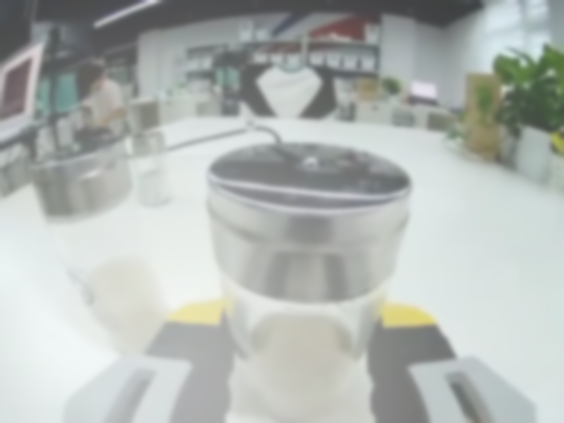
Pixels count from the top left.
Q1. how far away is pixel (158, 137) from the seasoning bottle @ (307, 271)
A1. Approx. 29.0 cm.

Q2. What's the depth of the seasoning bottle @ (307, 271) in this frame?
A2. Approx. 5.4 cm.

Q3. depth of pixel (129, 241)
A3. Approx. 10.9 cm.

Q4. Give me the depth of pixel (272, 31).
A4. Approx. 410.3 cm.

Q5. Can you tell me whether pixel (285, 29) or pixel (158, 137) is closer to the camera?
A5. Pixel (158, 137).

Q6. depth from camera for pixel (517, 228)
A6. Approx. 24.1 cm.

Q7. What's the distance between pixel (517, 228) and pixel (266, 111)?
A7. Approx. 109.9 cm.

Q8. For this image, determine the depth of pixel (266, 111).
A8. Approx. 114.0 cm.

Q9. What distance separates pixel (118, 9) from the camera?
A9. Approx. 269.6 cm.

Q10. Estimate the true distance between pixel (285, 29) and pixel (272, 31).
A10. Approx. 24.2 cm.

